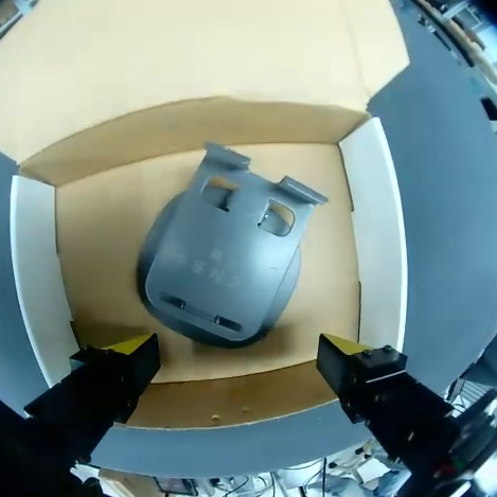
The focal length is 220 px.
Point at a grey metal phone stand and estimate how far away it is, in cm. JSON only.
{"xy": [219, 261], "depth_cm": 10.2}
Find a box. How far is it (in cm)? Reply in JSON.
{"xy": [104, 94], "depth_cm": 6.6}
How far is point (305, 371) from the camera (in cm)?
12.3
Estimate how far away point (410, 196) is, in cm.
13.3
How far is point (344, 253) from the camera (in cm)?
12.8
